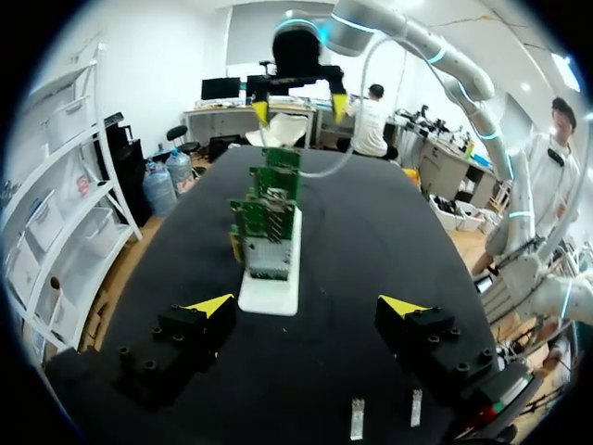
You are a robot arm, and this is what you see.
How much is the distance from the surface at (x=363, y=132) to the surface at (x=313, y=380) in meters? Round it. Leave out the unit.
=> 2.0
What distance separates the surface at (x=366, y=280) from the camera in meters? Round it. Leave out the unit.
=> 0.3
Which is more close to camera, the surface at (x=375, y=71) or the surface at (x=386, y=192)?
=> surface at (x=386, y=192)
Depth estimate for the surface at (x=292, y=124), please. Measure in meters. Round it. Leave out the unit.
=> 1.9
Hey, which is nearer the camera, the surface at (x=313, y=380) or the surface at (x=323, y=126)?
=> surface at (x=313, y=380)
Is the surface at (x=363, y=132) in excess of 1.2 meters from the lens?
=> yes
